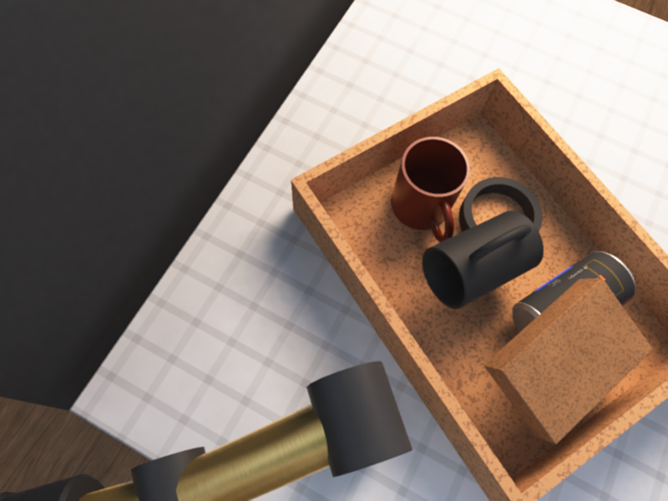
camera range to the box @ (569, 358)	52.1cm
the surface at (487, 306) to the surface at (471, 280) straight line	11.3cm
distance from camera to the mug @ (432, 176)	68.0cm
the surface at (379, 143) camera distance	62.6cm
